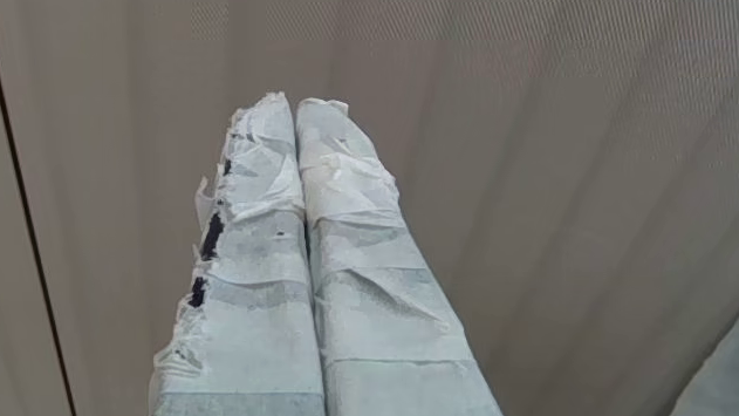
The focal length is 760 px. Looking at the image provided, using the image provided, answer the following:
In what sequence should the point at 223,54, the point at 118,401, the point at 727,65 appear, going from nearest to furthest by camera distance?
the point at 223,54 < the point at 727,65 < the point at 118,401

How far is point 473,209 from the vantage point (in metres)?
0.42

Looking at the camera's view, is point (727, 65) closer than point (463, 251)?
Yes

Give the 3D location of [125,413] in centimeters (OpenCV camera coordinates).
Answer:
(-18.3, 15.5, 55.8)

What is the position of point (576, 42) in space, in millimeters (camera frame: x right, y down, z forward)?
(88, -72, 347)

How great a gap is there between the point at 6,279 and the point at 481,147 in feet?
0.92

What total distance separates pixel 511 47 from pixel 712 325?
28.1cm

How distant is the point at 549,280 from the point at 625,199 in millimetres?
72

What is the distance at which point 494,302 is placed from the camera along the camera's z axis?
487 millimetres

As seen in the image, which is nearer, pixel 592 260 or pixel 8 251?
pixel 8 251

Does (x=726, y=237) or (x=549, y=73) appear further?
(x=726, y=237)

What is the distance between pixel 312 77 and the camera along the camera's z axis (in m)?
0.34

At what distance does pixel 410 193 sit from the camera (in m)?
0.41

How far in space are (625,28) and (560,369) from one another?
278 mm

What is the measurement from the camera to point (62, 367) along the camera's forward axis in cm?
50.6

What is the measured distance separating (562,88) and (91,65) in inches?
8.44

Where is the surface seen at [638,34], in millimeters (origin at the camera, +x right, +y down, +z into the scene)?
(114, -75, 348)

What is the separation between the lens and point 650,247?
45.9 centimetres

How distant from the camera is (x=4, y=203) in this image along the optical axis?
14.93 inches

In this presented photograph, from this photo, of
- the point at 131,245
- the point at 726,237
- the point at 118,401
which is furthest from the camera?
the point at 118,401

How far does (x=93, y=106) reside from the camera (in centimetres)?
33.8

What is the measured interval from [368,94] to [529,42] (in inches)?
2.87

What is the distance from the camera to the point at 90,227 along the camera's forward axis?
0.40m
